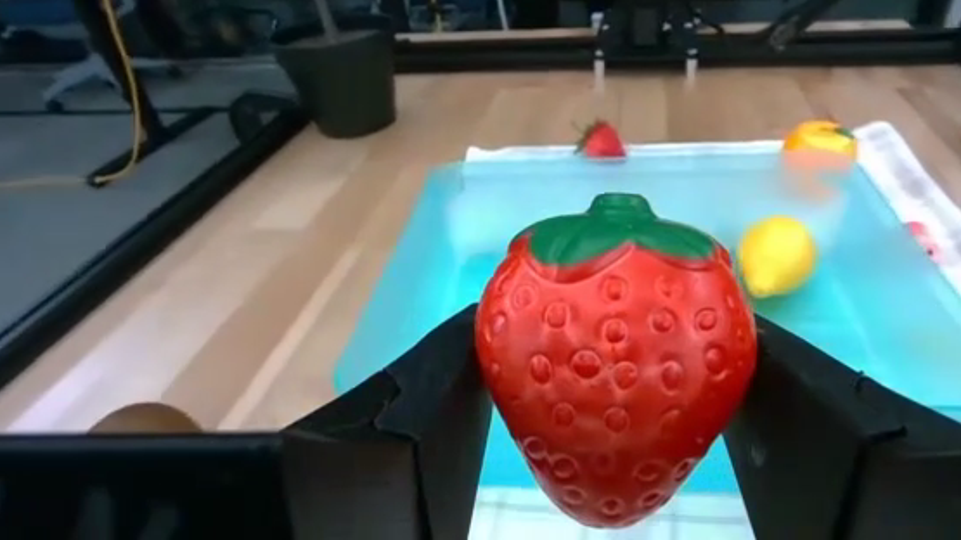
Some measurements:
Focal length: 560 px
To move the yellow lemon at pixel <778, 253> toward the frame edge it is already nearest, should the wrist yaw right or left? Left
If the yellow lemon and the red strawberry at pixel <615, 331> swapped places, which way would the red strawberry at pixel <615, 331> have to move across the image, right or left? Right
